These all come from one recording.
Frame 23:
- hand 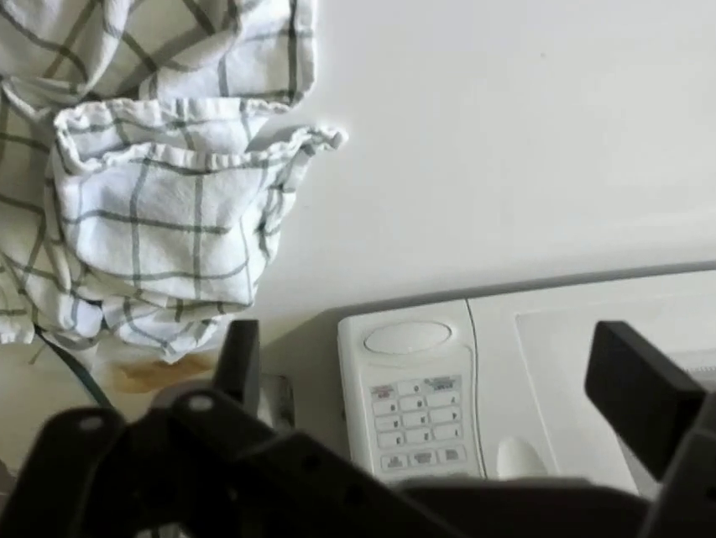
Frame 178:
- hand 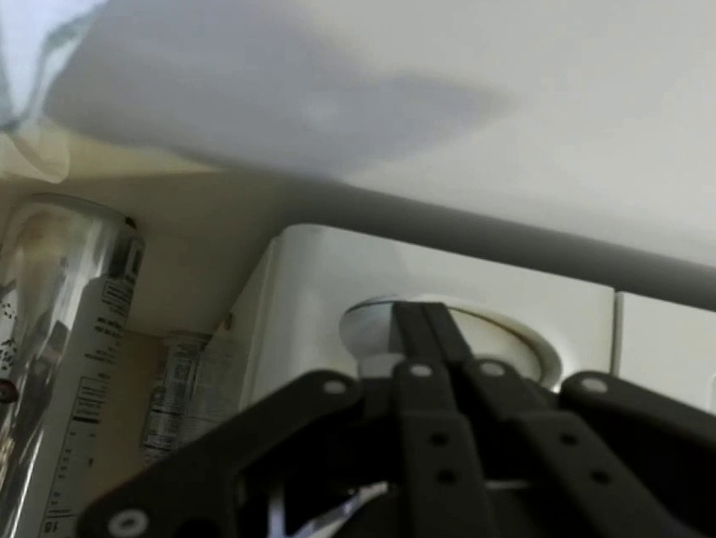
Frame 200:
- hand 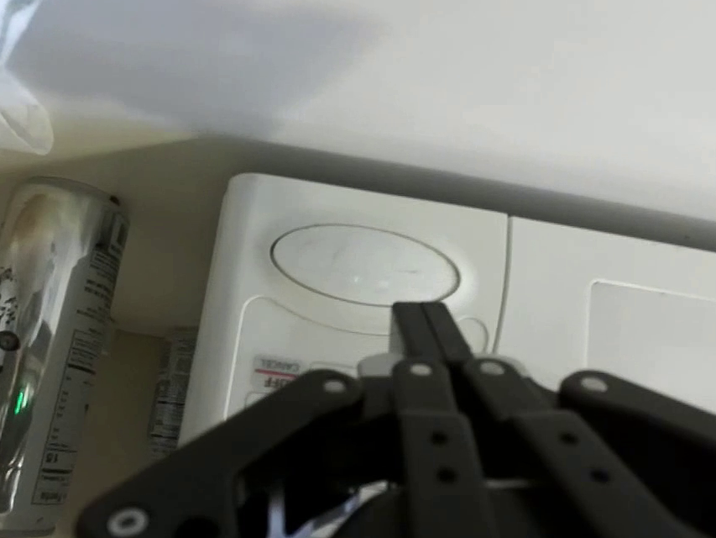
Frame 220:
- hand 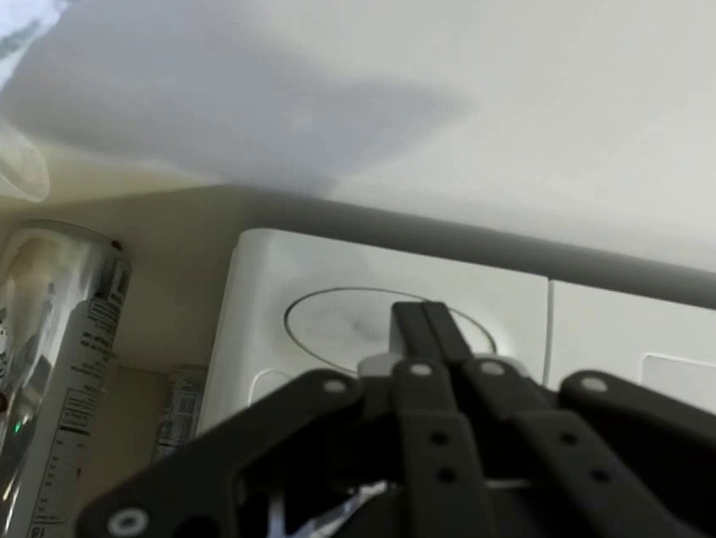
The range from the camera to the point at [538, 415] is 10.7 cm.
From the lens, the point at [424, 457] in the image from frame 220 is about 9.3 cm away.
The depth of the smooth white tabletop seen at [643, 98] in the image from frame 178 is 12.7 cm.
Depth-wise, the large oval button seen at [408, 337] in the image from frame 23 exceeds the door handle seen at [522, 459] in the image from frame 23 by 6.1 cm.
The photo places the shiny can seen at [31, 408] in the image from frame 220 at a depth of 21.9 cm.
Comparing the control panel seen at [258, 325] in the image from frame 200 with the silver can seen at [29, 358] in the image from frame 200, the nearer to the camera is the control panel.
